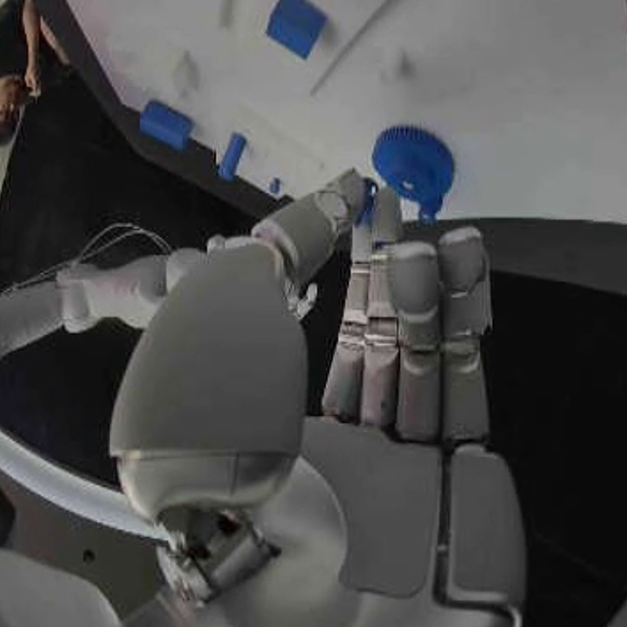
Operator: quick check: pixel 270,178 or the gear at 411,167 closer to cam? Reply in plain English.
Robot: In the comparison between pixel 270,178 and the gear at 411,167, the closer to the camera is the gear at 411,167.
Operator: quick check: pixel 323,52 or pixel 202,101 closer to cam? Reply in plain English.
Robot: In the comparison between pixel 323,52 and pixel 202,101, the closer to the camera is pixel 323,52.
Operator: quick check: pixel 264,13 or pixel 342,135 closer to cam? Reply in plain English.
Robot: In the comparison between pixel 264,13 and pixel 342,135, the closer to the camera is pixel 264,13.
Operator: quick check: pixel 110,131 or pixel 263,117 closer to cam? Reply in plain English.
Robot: In the comparison between pixel 110,131 and pixel 263,117, the closer to the camera is pixel 263,117.
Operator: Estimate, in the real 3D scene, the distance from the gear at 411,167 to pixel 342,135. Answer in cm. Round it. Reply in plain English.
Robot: The distance separating the gear at 411,167 and pixel 342,135 is roughly 6 cm.
